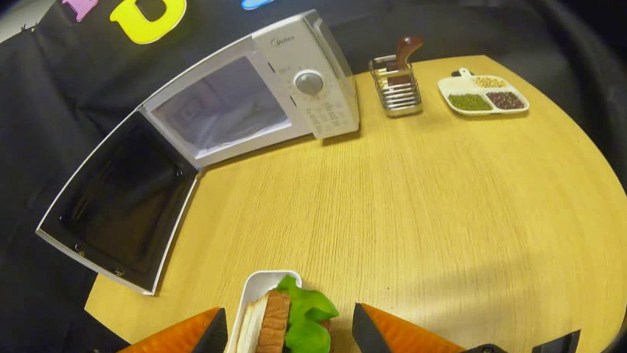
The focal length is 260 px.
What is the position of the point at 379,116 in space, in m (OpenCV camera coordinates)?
(0.122, -0.127, 0.439)

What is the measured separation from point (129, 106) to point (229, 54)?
736 mm

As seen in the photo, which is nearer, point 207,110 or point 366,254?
point 366,254

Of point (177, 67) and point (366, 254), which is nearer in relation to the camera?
point (366, 254)

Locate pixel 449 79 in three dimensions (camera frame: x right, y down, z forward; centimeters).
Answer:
(27.1, -22.6, 41.0)

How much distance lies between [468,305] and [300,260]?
0.660 ft

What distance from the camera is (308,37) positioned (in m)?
0.287

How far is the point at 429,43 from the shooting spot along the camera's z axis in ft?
1.731

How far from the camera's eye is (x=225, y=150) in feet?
1.669

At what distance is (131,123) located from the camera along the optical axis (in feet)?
1.293

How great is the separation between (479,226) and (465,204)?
0.116 feet

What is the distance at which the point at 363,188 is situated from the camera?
332 mm

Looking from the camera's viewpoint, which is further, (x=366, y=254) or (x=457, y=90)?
(x=457, y=90)

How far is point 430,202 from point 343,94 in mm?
215

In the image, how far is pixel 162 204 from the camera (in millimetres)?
417

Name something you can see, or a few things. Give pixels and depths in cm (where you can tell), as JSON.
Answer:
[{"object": "small white divided dish", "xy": [482, 95], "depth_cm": 34.1}, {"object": "white microwave", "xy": [254, 97], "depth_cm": 49.1}, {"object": "metal wire holder", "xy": [396, 86]}, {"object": "white tray", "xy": [253, 296]}, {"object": "round wooden table", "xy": [449, 218], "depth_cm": 24.7}, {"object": "sandwich", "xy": [285, 347]}]

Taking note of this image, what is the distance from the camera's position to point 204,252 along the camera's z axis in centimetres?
35.9

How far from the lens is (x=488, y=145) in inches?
11.45
